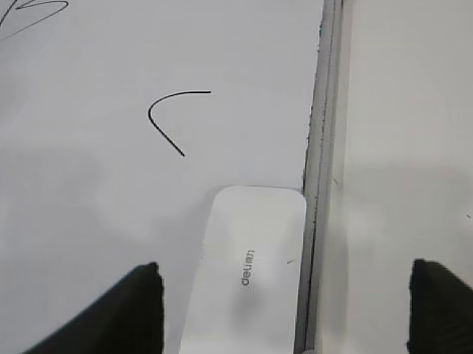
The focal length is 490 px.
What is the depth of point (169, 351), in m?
0.29
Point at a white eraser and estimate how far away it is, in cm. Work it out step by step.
Pixel: (244, 290)
Opposite edges: (193, 284), (297, 296)
Apparent size = √((297 - 193)² + (296 - 284)²) = 105 px
Actual size ≈ 5.9 cm
Depth = focal length × actual size / apparent size = 490 × 5.9 / 105 = 27.5 cm
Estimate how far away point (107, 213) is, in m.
0.35
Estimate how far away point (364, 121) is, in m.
0.40
